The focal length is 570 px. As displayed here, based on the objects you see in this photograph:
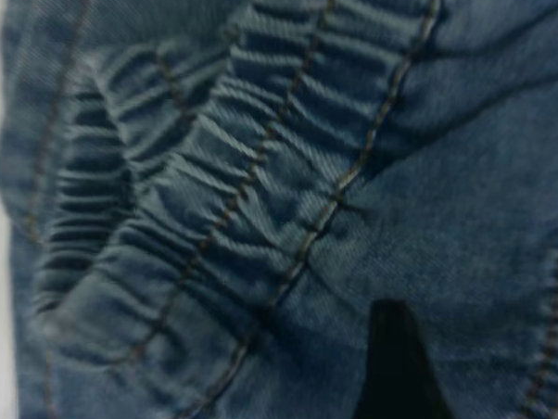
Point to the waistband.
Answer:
(256, 181)

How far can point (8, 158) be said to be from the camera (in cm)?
24.0

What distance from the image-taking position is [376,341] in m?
0.105

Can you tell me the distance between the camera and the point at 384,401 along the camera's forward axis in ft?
0.281

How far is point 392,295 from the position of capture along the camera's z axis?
178mm

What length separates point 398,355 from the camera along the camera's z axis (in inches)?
3.90

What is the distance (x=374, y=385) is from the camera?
3.57 inches

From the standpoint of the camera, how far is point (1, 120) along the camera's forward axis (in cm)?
23.9

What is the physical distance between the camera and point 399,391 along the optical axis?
3.47 inches
